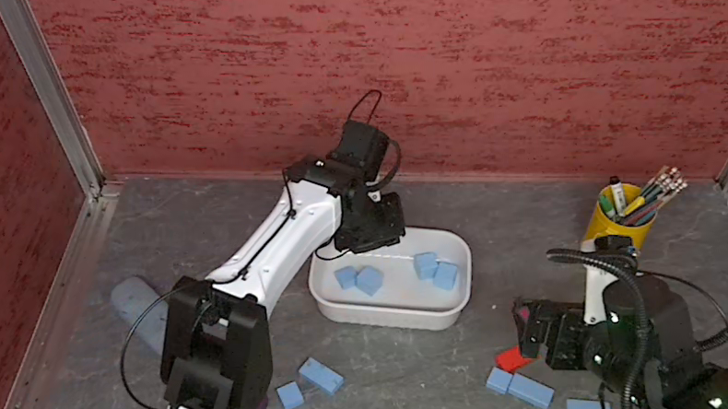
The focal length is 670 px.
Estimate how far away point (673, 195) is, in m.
1.002
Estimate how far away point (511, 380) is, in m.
0.963
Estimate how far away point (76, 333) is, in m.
1.029
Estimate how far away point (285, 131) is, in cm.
116.8
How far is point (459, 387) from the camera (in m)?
0.974
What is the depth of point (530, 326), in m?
0.702
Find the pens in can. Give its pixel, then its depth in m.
(639, 208), 1.016 m
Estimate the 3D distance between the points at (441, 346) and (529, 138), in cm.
41.7
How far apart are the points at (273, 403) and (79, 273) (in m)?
0.442
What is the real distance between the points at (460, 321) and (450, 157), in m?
0.335
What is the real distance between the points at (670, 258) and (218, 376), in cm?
82.2
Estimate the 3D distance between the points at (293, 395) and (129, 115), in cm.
57.9
